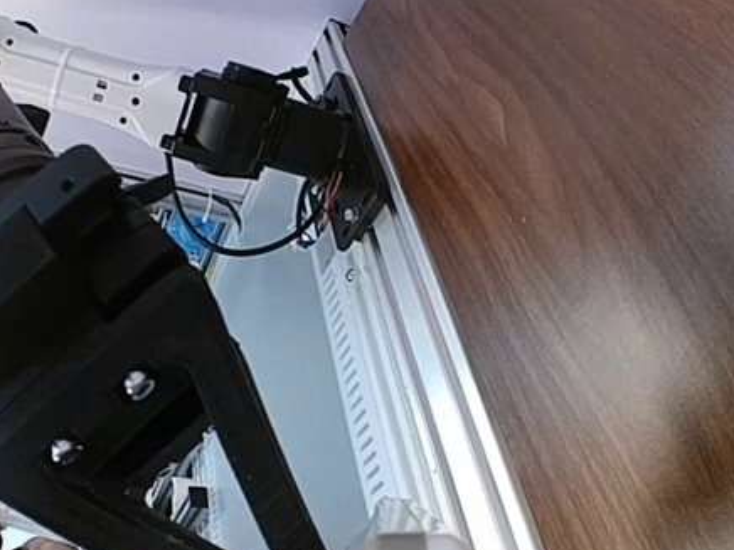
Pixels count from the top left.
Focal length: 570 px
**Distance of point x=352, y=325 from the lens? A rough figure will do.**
about 424 millimetres

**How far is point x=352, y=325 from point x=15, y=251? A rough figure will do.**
about 338 millimetres

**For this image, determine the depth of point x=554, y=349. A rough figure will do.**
about 253 millimetres

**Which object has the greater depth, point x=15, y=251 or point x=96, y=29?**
point x=96, y=29

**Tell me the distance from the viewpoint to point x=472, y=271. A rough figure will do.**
about 319 millimetres

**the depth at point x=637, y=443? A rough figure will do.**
about 203 millimetres

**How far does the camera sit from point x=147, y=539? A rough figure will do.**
about 101 millimetres

